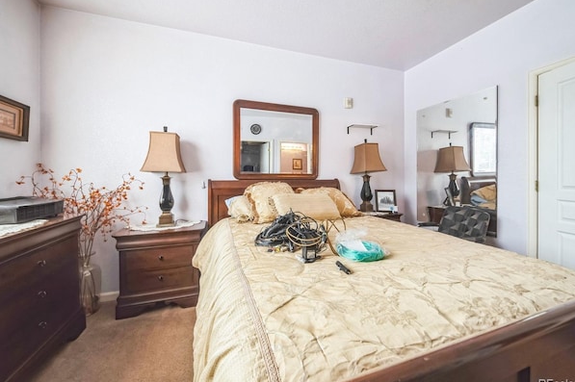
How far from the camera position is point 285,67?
2.78m

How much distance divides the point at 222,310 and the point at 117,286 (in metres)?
2.17

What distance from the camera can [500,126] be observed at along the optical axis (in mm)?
2234

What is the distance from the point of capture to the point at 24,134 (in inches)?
74.2

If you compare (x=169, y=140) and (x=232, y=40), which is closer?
(x=169, y=140)

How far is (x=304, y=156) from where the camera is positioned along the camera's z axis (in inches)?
112

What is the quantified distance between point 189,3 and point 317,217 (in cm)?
210

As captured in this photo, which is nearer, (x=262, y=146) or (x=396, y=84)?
(x=262, y=146)

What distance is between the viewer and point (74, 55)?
2180 millimetres

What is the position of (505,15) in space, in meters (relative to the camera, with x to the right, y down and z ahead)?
(1.98, -1.59, 2.14)

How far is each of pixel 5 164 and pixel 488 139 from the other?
403 centimetres

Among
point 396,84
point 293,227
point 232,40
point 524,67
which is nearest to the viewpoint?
point 293,227

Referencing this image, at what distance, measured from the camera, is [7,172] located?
1.80m

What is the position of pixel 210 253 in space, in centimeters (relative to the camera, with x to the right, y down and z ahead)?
(-54, 44, 176)

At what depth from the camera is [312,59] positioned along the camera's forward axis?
288 centimetres

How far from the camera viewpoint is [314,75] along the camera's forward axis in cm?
290

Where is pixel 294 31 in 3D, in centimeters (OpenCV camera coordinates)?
(7, -159, 239)

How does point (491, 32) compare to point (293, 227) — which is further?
point (491, 32)

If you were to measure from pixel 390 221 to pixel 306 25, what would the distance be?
201 centimetres

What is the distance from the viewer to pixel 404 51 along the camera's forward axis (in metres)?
2.77

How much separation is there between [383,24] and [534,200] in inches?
80.5

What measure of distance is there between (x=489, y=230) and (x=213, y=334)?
8.93 feet

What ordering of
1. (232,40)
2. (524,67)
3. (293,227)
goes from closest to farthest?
(293,227) < (524,67) < (232,40)
